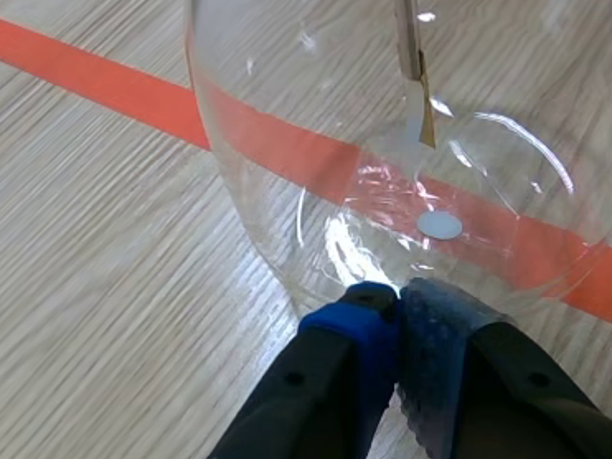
Which of point (462, 38) and point (398, 251) is the camera farther from?
point (462, 38)
Give me the range from the camera to point (96, 47). [cm]
27.1 centimetres
Estimate how far point (398, 251) lies from point (192, 174) in the physical scene. [cm]
8.0 centimetres
Identify whichever of point (502, 273) and point (180, 86) lies farther from the camera.
point (180, 86)
What is the distance between the camera and point (78, 147)? [cm]
23.5 centimetres
Point (192, 174) — depth? [cm]
21.2 centimetres
How far would I have to move to get from point (180, 86) to point (502, 273) in a straight line? [cm]
14.0 centimetres
